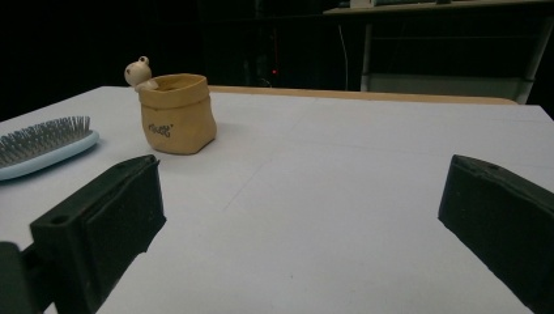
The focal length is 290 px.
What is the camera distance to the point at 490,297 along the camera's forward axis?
15.2 centimetres

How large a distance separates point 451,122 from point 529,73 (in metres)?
1.43

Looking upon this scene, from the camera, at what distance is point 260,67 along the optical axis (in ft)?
6.75

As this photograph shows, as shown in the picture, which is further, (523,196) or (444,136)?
(444,136)

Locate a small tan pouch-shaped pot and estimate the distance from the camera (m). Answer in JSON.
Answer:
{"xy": [177, 114], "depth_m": 0.302}

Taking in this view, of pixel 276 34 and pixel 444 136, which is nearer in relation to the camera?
pixel 444 136

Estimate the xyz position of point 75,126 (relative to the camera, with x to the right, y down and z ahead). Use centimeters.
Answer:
(-25.4, -3.9, 35.6)

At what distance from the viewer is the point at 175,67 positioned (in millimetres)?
1559

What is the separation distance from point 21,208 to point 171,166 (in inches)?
5.43

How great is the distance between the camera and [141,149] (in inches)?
13.88

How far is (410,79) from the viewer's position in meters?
1.60

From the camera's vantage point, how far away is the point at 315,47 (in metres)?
1.64

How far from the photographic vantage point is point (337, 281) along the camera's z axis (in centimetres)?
16.9

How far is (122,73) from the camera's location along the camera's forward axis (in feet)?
4.76

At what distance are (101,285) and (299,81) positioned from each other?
1911 mm

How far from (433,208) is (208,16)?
151.5 centimetres

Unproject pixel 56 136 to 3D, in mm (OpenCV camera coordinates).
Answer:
(-264, -24, 339)

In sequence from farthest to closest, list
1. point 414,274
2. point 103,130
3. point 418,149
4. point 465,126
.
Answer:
1. point 103,130
2. point 465,126
3. point 418,149
4. point 414,274
